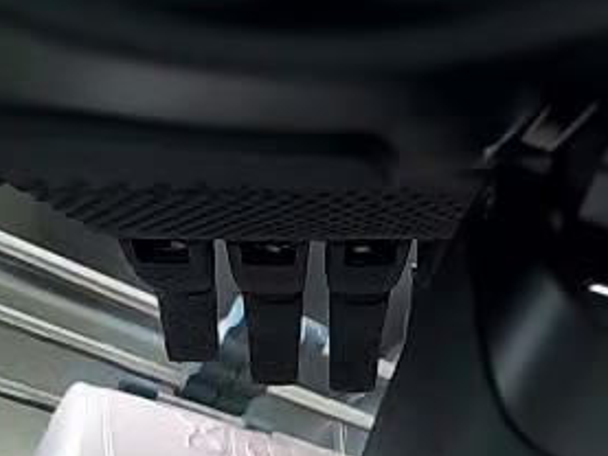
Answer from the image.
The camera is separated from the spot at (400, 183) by 0.065 metres.
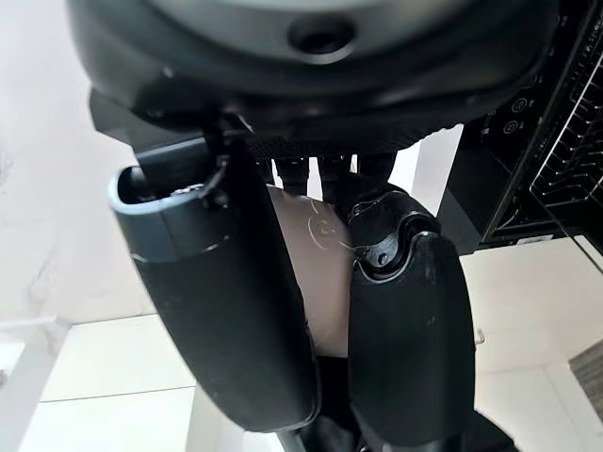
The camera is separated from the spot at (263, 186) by 0.071 metres.
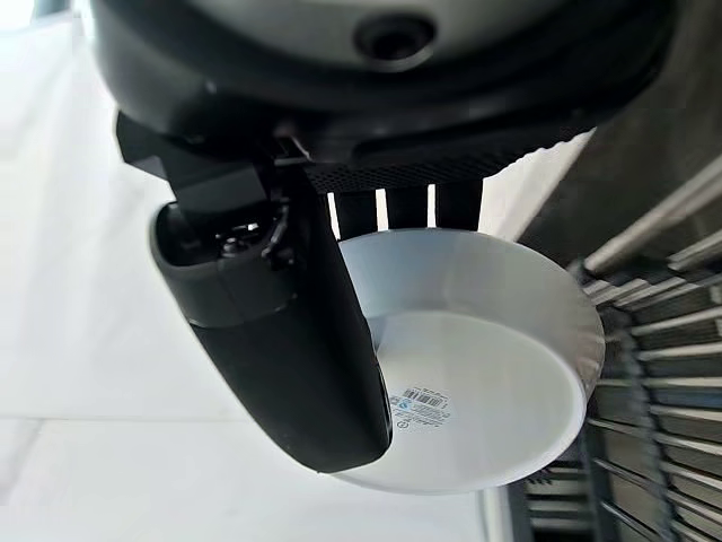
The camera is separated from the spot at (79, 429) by 0.527 metres.
